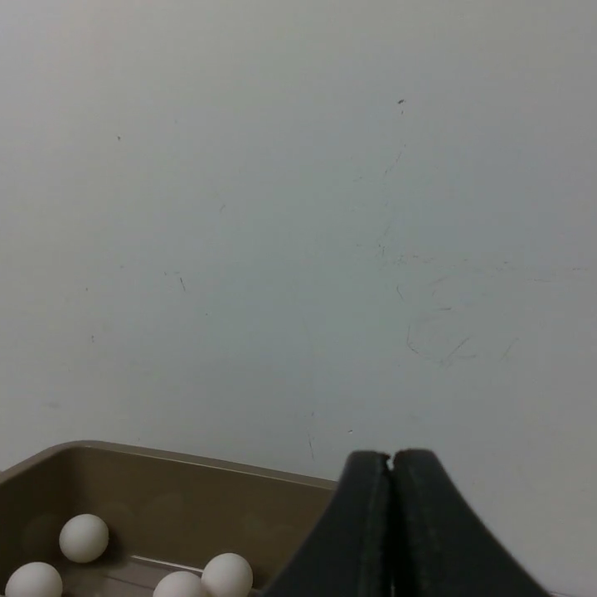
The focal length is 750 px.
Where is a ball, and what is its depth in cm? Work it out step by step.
Position in the image: (84, 531)
Edges: (83, 514), (83, 562)
Size in pixels = 562 − 514 = 48 px
True size ≈ 3.9 cm
Depth = focal length × true size ÷ size in pixels = 750 × 3.9 ÷ 48 = 60.9 cm
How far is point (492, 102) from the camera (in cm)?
55.9
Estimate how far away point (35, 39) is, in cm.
68.1
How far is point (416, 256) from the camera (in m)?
0.608
